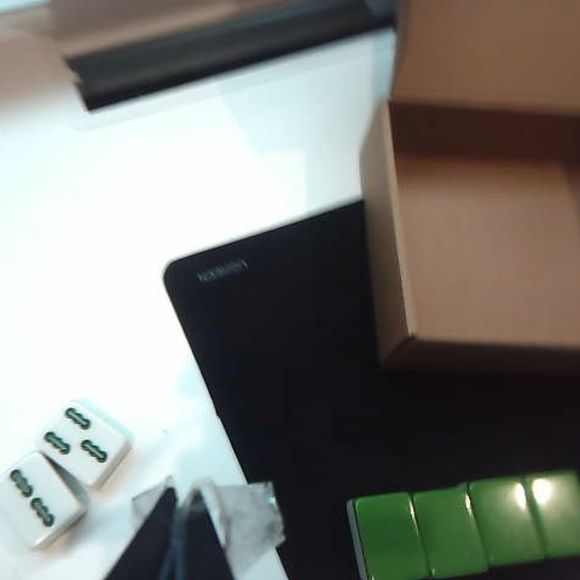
How far does the hand have to reach forward to get level with the box located at x=486, y=150? (Unit: cm) Approx. 36.7 cm
Give the horizontal offset in the image from the fingertips to the box located at x=486, y=150. (Unit: cm) Right: 20.2 cm
